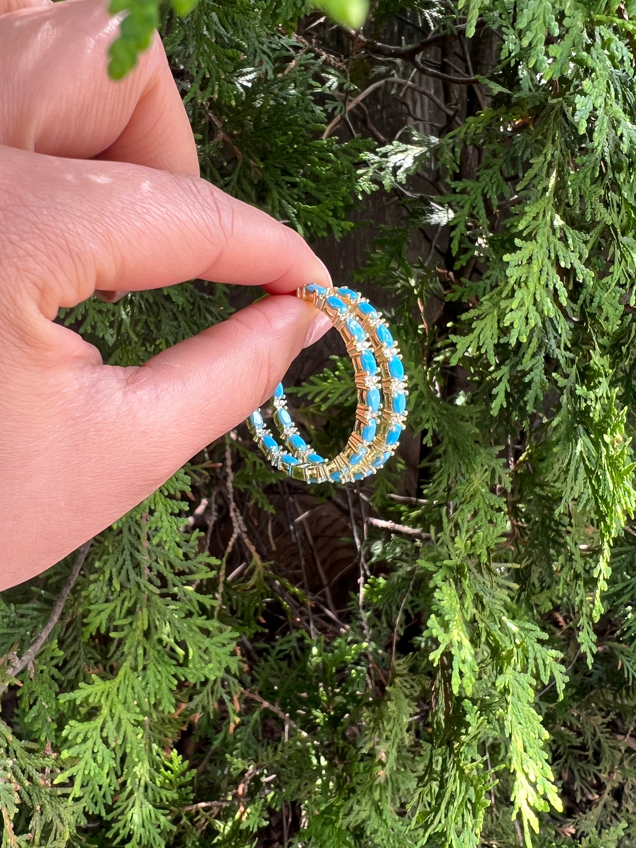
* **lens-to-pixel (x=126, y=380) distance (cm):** 14.9
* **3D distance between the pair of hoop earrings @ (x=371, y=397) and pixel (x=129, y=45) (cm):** 9.8
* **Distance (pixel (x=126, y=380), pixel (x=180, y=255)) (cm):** 2.0
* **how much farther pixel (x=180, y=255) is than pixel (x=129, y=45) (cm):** 4.9
